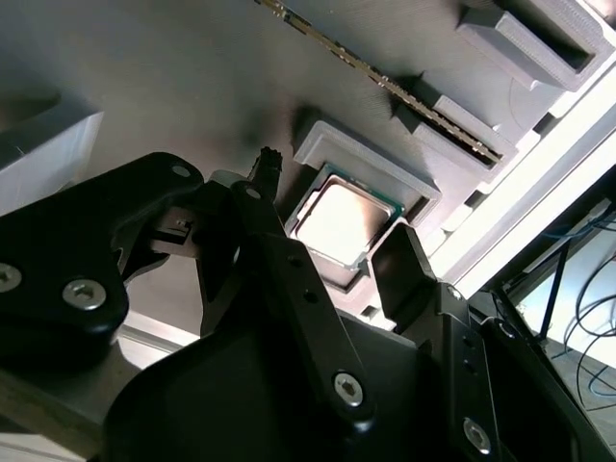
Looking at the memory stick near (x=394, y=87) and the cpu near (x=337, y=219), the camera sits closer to the memory stick.
